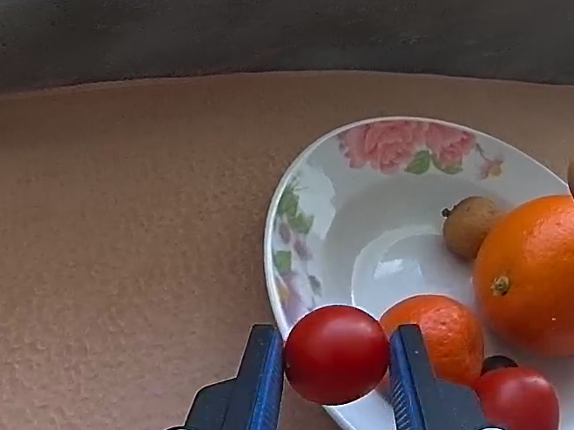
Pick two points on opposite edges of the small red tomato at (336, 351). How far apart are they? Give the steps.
Physical size ≈ 2.3 cm
Opposite edges: (336, 305), (336, 404)
Size in pixels = 404 - 305 = 99 px
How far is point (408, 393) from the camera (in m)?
0.094
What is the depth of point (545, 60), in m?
0.349
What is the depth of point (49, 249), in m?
0.178
